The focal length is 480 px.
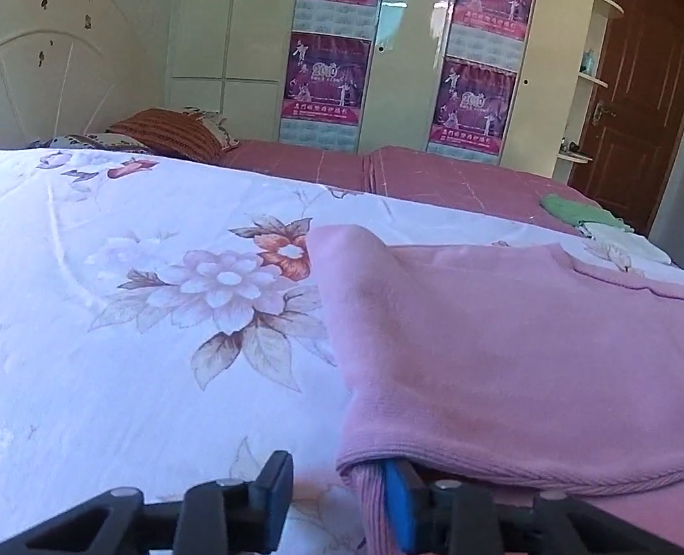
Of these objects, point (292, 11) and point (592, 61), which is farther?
point (592, 61)

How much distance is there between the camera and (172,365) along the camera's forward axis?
0.197m

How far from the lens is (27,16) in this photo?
0.906m

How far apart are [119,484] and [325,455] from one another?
7.4 cm

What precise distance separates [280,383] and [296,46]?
7.479 feet

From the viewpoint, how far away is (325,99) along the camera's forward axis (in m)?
2.268

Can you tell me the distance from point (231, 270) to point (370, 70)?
7.195 feet

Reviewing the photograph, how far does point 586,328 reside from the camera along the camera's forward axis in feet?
0.831

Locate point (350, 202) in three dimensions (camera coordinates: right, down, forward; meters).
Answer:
(0.006, -0.061, 0.391)

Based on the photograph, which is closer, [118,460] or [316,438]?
[118,460]

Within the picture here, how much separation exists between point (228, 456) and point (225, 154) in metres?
1.624

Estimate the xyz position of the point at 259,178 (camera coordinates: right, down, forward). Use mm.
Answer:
(-71, -87, 412)

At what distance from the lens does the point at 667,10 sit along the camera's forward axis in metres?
2.318

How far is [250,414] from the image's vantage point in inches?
7.08

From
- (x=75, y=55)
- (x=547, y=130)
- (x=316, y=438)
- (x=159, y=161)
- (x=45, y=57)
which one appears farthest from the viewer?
(x=547, y=130)

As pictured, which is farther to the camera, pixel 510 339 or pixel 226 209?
pixel 226 209

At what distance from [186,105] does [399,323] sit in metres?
2.340

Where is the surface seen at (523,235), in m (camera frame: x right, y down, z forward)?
(0.157, -0.040, 0.403)

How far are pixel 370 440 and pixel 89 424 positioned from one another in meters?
0.105

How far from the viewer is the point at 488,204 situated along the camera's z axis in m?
1.404

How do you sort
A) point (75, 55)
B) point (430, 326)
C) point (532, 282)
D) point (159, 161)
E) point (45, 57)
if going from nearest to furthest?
point (430, 326), point (532, 282), point (159, 161), point (45, 57), point (75, 55)

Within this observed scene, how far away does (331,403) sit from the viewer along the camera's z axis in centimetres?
19.0

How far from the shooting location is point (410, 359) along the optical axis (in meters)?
0.191
